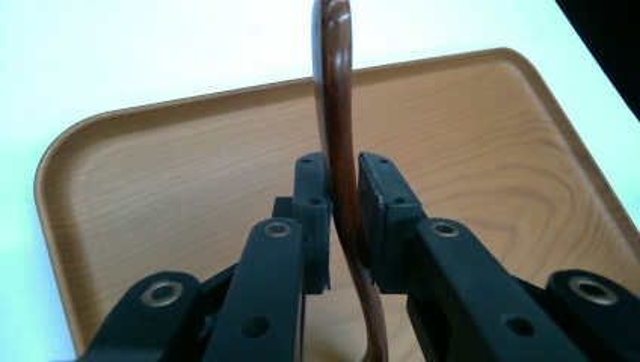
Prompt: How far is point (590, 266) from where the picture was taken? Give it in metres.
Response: 0.255 metres

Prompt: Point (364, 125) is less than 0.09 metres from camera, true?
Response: no

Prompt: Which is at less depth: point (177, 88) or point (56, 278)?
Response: point (56, 278)

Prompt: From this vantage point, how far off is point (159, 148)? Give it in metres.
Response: 0.157 metres

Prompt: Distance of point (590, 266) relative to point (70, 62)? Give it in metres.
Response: 0.370 metres

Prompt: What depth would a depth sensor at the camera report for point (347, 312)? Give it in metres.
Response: 0.166 metres

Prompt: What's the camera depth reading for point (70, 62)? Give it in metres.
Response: 0.158 metres

